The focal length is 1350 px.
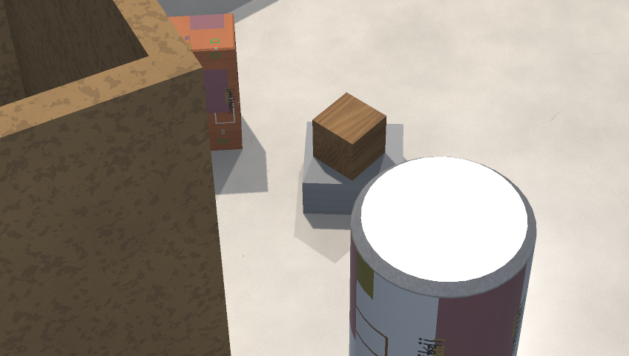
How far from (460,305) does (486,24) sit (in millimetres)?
301

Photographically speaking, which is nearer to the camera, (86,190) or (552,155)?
(86,190)

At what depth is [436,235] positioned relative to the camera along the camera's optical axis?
528 mm

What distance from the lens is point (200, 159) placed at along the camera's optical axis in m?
0.462

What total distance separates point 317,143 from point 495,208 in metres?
0.152

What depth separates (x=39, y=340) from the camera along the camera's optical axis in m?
0.485

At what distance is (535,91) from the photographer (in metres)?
0.742

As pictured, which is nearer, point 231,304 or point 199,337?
point 199,337

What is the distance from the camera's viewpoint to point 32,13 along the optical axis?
619 millimetres

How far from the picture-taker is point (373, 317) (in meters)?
0.543

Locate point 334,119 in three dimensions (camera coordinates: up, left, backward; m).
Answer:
(0.029, -0.010, -0.659)

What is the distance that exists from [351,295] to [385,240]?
0.142ft

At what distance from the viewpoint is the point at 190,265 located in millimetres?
498

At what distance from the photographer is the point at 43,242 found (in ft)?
1.485

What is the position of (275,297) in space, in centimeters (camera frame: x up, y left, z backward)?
(-5.7, 1.9, -64.7)

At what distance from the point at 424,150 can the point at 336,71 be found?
7.8cm

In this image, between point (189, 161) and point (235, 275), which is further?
point (235, 275)

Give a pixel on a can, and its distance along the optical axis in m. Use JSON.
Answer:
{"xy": [439, 261], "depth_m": 0.519}
